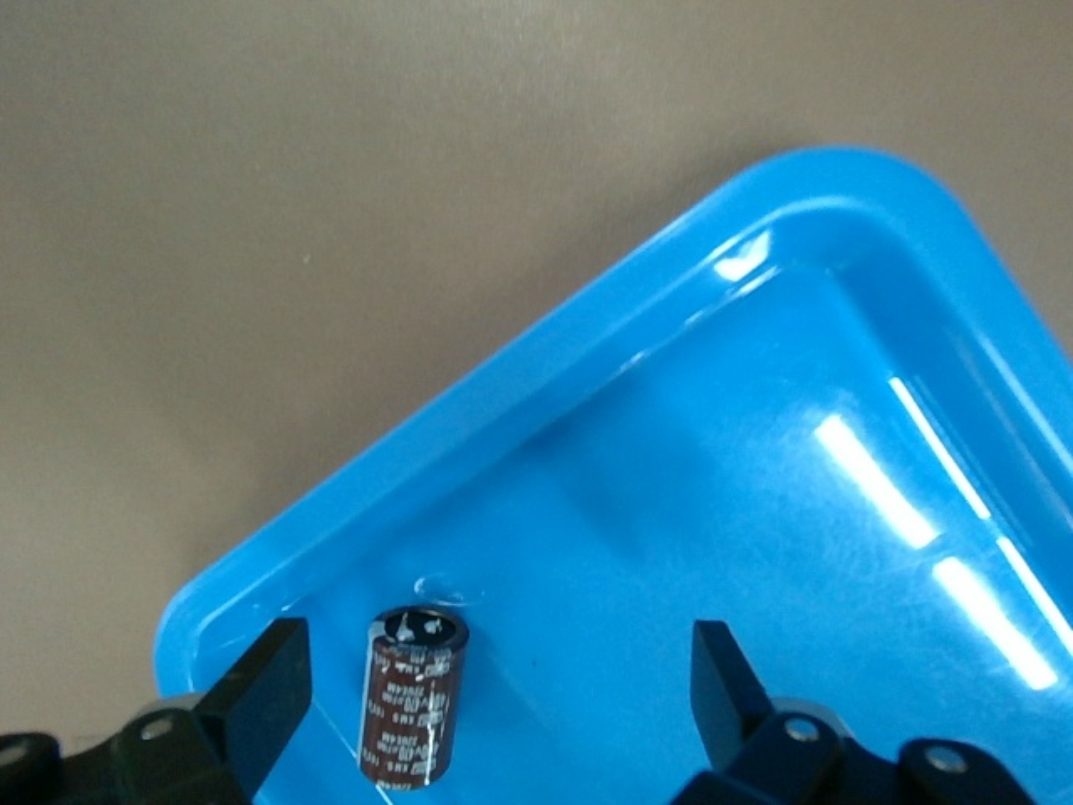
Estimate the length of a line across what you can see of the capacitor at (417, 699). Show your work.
Actual size ≈ 2.7 cm
Edges: (364, 694), (456, 703)
Apparent size = sqrt((456 - 364)^2 + (703 - 694)^2) = 92 px
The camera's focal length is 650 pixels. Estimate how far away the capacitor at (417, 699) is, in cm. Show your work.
Depth = focal length * actual size / apparent size = 650 * 2.7 / 92 = 19.1 cm
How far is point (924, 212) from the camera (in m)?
0.141
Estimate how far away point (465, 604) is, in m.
0.209
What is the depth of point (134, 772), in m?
0.096
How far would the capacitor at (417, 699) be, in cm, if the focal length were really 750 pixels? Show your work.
Depth = focal length * actual size / apparent size = 750 * 2.7 / 92 = 22.0 cm
